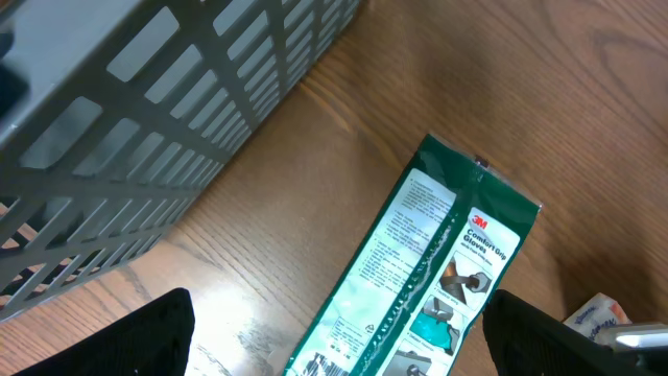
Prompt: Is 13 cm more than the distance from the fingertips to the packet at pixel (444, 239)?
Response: Nope

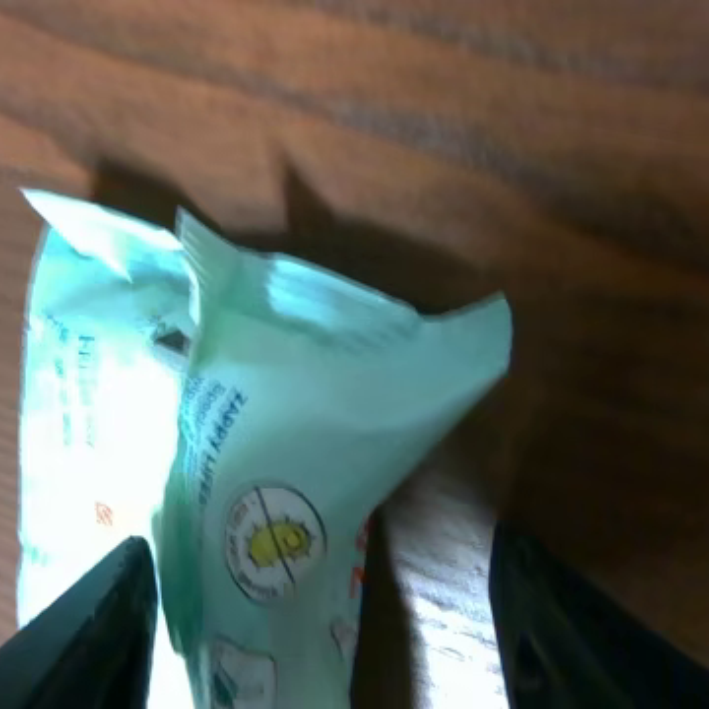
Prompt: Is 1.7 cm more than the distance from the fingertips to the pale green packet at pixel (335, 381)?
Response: Nope

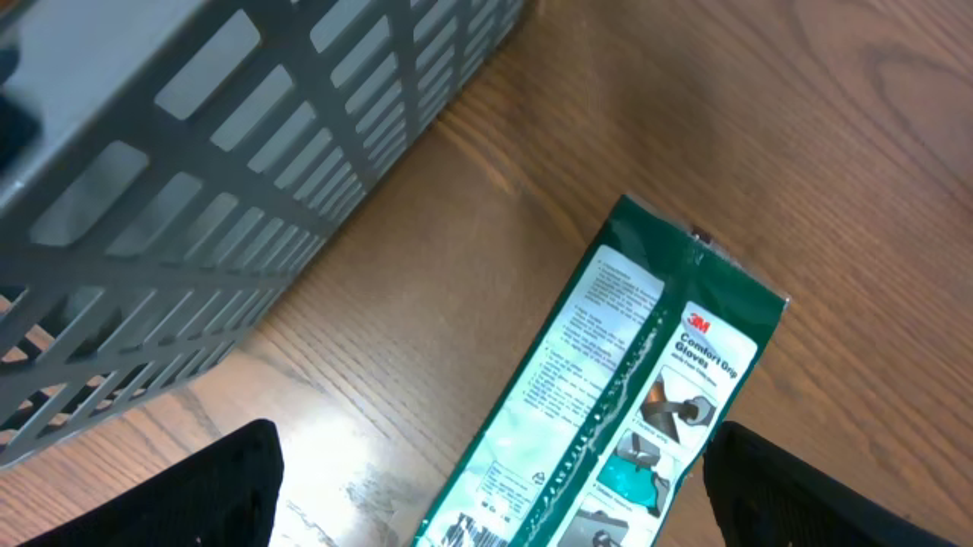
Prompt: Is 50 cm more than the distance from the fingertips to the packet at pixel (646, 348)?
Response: Yep

